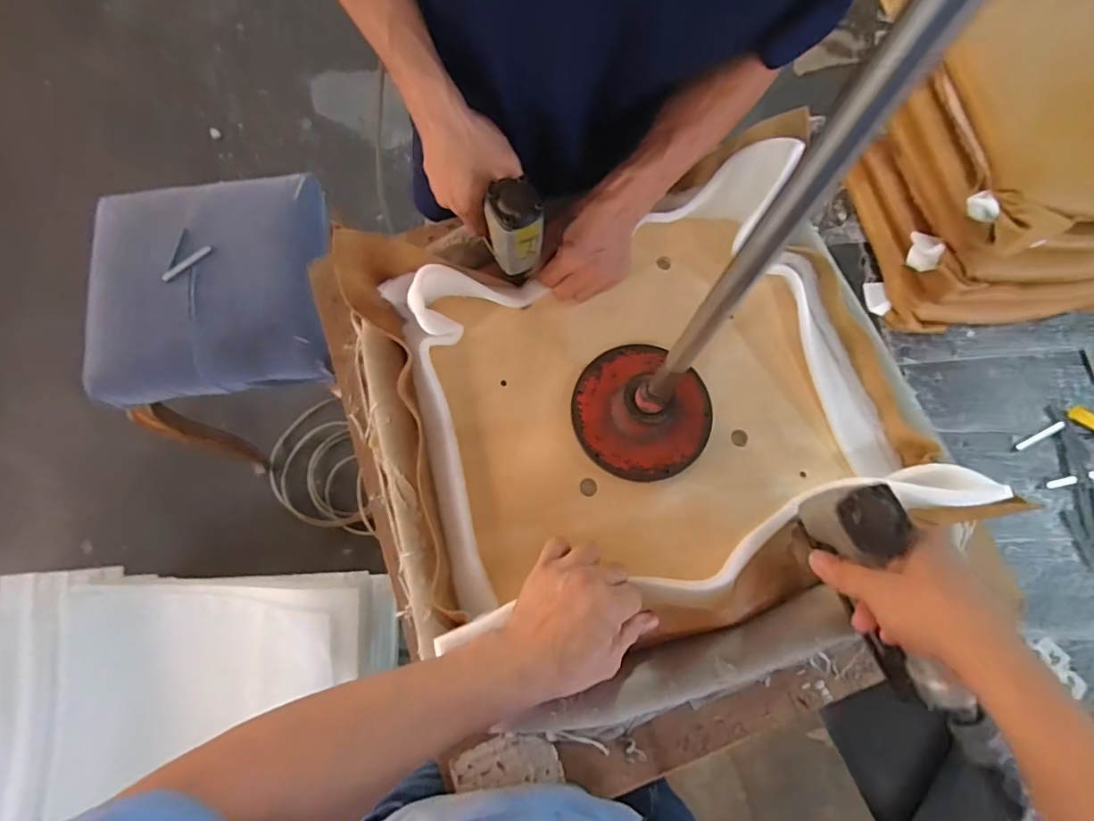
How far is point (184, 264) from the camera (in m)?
1.01
